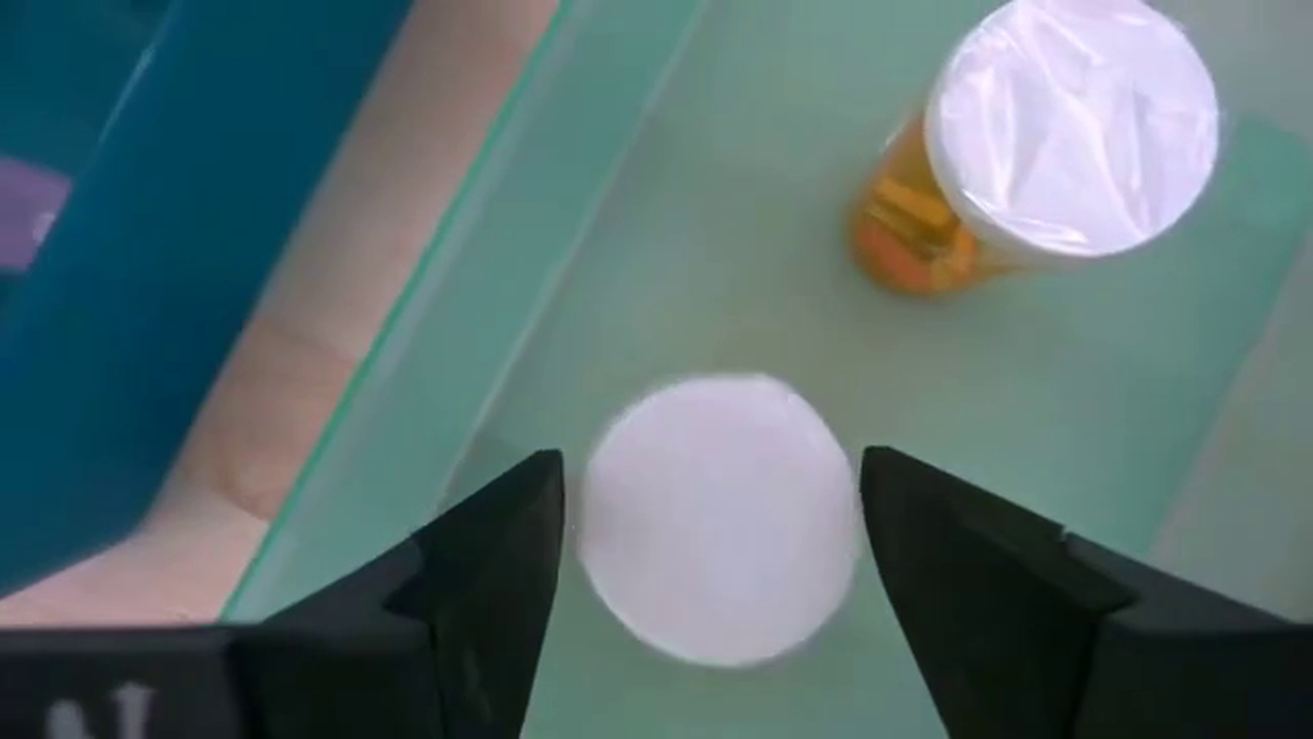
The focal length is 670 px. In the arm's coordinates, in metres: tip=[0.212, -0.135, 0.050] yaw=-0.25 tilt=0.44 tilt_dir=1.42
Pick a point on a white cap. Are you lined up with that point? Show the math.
White cap: at (1073, 101)
Going straight down, the gripper lands at: (720, 484)
Error right in the image ≈ 0.055 m
Error up in the image ≈ 0.059 m
Image right, in the arm's axes = (cos(yaw), sin(yaw)) = (cos(-0.25), sin(-0.25)) = (0.969, -0.247)
Image up, in the arm's axes = (-sin(yaw), cos(yaw)) = (0.247, 0.969)
Move = error right × image right + error up × image up = 0.055 × (0.969, -0.247) + 0.059 × (0.247, 0.969) = (0.068, 0.044) m
New position = tip + move = (0.212, -0.135) + (0.068, 0.044) = (0.280, -0.091) m
Distance to move = √(0.068² + 0.044²) = 0.081 m
Lined up (within 0.02 m)? 0.081 ≥ 0.02, so no
